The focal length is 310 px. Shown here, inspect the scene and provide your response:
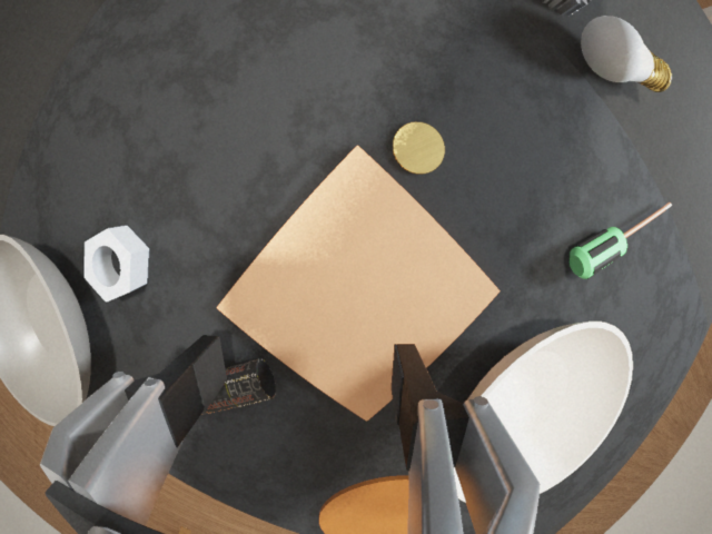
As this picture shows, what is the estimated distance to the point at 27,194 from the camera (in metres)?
0.119

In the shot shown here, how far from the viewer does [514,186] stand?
0.142 m

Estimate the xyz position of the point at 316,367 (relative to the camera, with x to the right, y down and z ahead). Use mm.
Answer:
(-20, 50, 148)

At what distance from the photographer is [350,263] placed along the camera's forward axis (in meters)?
0.139

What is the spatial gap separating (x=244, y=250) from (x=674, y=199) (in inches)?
12.38

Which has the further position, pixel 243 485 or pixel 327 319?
pixel 243 485

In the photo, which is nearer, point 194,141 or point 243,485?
point 194,141

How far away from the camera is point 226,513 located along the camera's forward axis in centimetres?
126.0

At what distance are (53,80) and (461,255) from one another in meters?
0.270

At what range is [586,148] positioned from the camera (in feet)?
0.459

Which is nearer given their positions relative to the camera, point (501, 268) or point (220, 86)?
point (220, 86)

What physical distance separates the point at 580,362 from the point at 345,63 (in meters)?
0.217

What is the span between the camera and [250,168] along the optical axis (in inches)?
5.18

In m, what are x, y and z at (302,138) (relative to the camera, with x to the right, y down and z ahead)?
(-0.024, -0.058, 0.131)

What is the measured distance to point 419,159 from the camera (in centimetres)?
13.4

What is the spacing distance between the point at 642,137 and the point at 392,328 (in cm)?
22.4

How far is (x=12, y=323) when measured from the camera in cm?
12.0

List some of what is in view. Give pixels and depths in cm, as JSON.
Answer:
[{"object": "screwdriver", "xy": [603, 248], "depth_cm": 13.3}, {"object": "bowl", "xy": [560, 395], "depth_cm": 16.8}, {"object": "tile", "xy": [357, 286], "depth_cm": 14.1}, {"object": "coin", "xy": [418, 148], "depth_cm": 13.3}, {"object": "battery", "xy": [245, 386], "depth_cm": 13.1}, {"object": "coaster", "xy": [368, 507], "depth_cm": 17.6}]
